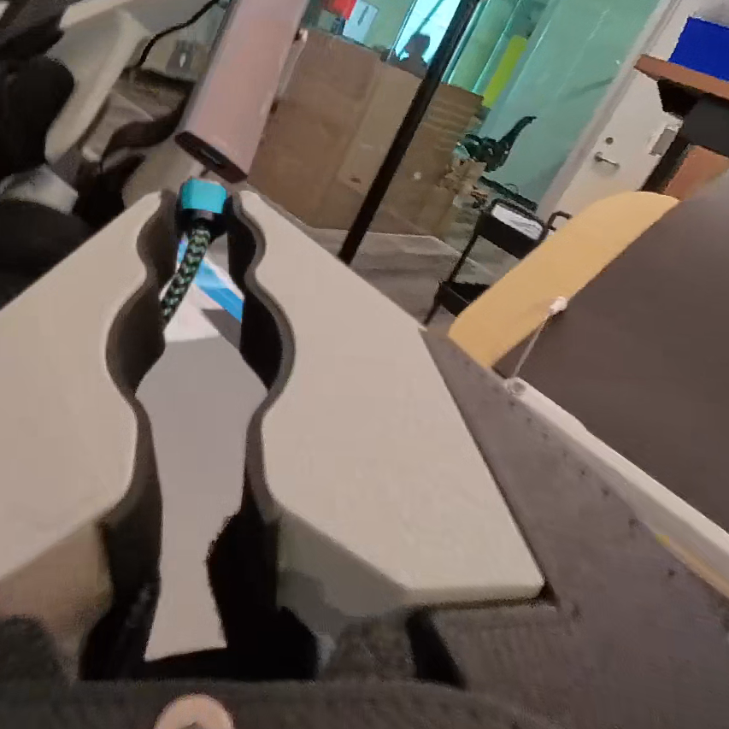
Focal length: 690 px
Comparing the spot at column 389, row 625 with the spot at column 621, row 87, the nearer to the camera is the spot at column 389, row 625.
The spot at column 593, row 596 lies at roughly 73 mm from the camera.
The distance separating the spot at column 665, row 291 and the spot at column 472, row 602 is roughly 539 mm.
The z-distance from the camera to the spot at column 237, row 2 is 176 mm.
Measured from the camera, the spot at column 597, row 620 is 72 mm away.
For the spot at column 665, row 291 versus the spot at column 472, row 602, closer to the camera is the spot at column 472, row 602.
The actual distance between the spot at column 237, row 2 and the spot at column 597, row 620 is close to 169 mm.
